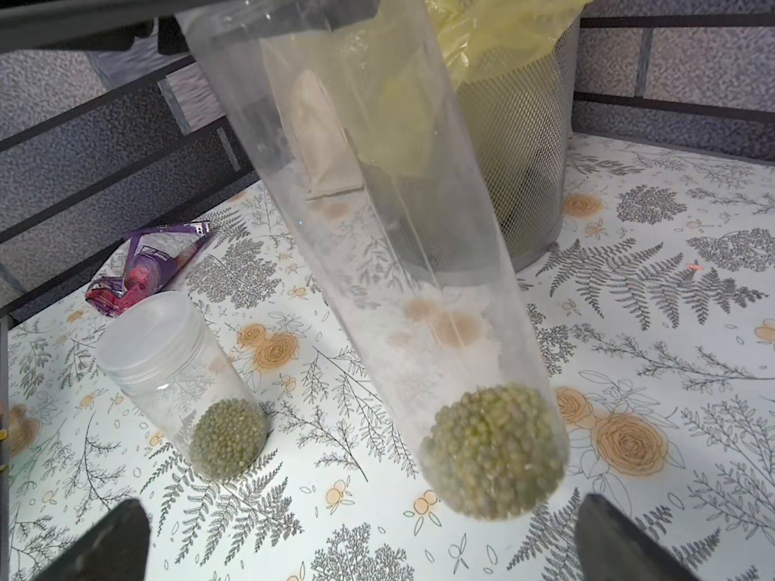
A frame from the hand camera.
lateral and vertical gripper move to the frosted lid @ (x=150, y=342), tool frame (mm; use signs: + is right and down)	[-129, 66]
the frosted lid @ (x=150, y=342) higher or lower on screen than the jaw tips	higher
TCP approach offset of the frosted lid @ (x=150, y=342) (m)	0.157
